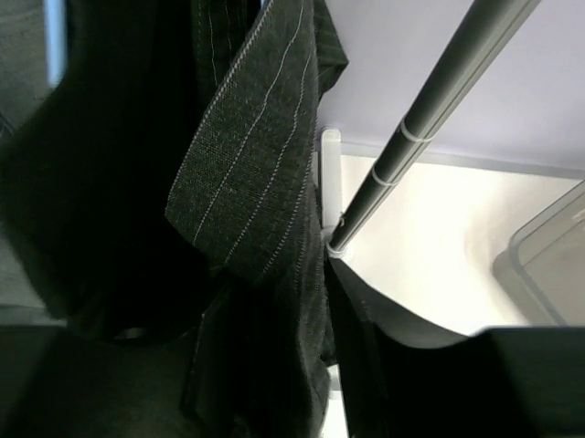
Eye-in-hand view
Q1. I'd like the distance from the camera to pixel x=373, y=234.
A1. 51.8 centimetres

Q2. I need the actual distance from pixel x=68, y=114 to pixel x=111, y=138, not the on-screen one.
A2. 2.2 centimetres

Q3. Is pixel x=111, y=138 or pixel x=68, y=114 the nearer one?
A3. pixel x=68, y=114

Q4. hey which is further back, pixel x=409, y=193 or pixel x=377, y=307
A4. pixel x=409, y=193

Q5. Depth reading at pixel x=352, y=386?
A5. 9.2 centimetres

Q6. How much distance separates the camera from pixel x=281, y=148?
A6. 11.1 centimetres

